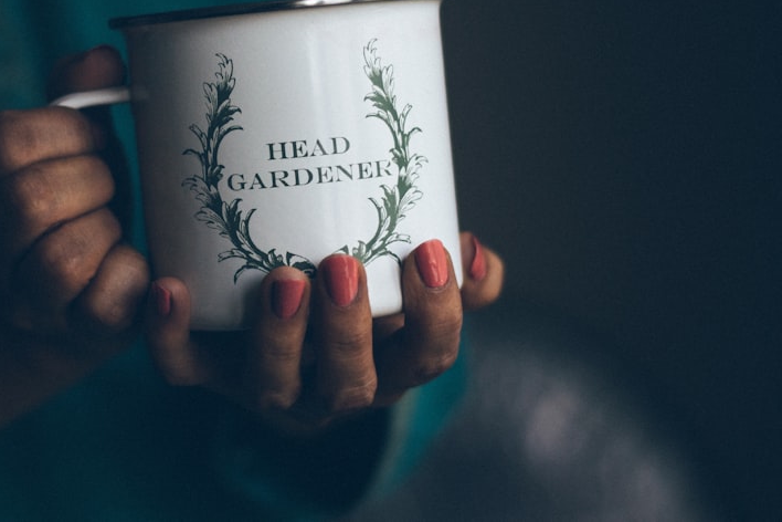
The camera depth at the white enamel mug near (288,141) is 40.5cm.
The estimated depth of point (111,252) from the camera is 44.9cm.
The distance from the camera to point (186,269) is 42.7cm.
The range from the camera to point (34,247) is 44.2cm.
Point (341,356) is at a depth of 44.0cm.
Between the white enamel mug near (288,141) and point (111,252), the distance is 7.3cm.
